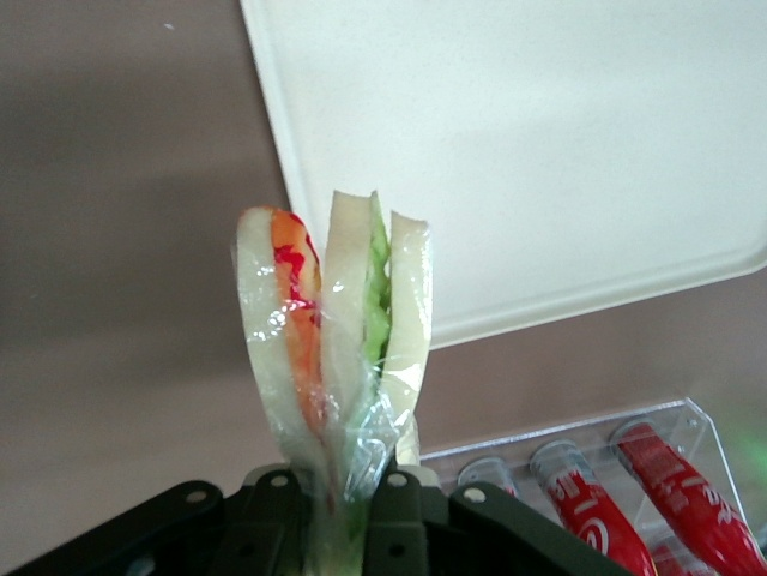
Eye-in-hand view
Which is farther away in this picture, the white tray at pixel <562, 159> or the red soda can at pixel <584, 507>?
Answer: the red soda can
